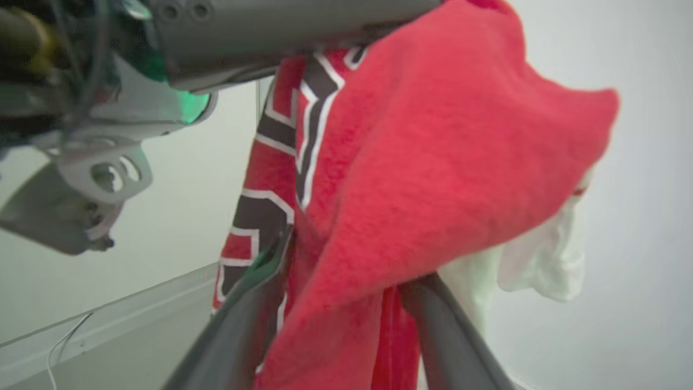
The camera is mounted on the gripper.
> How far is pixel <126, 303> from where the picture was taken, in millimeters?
about 541 mm
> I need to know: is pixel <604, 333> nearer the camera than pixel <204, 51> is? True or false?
false
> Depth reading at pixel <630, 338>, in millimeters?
about 431 mm
